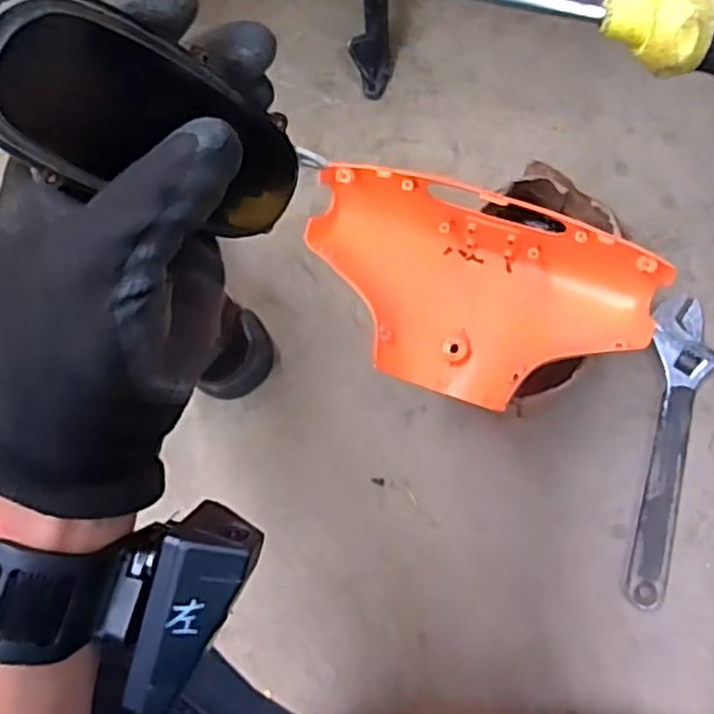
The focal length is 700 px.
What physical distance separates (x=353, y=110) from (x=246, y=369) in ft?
0.989

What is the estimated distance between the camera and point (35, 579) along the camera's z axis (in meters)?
0.246

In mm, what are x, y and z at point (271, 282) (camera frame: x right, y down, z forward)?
(-88, -82, 766)

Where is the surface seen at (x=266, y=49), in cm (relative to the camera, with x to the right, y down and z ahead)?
(-3.2, -11.2, 25.3)

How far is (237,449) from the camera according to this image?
77.4 centimetres

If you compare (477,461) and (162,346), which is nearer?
(162,346)

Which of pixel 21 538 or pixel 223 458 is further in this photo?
pixel 223 458

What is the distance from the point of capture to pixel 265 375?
2.467 ft

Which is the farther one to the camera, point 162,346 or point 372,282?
point 372,282

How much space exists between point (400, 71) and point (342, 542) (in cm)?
50.4

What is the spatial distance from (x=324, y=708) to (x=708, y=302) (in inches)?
22.31

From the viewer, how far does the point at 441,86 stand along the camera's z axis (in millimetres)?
741

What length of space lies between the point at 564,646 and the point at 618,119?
1.776 ft

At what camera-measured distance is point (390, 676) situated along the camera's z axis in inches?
29.10

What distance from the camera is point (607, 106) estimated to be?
0.700 m

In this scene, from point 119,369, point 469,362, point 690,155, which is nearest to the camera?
point 119,369

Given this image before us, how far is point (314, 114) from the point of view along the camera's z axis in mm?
771

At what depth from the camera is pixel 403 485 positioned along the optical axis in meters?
0.738

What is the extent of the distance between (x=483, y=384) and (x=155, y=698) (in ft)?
1.252

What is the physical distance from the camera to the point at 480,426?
72.6cm

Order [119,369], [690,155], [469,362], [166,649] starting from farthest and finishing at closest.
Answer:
[690,155] → [469,362] → [166,649] → [119,369]

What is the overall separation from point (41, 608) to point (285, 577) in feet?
1.758

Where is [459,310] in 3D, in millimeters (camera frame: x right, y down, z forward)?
(95, -44, 631)
